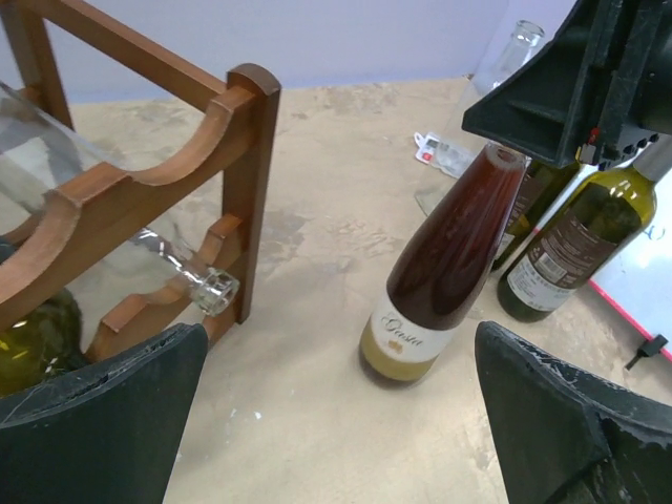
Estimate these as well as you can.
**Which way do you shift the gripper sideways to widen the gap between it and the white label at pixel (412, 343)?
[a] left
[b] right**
[a]

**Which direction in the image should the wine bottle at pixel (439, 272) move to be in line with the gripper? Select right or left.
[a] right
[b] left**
[b]

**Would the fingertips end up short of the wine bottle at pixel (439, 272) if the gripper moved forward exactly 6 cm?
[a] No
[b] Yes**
[b]

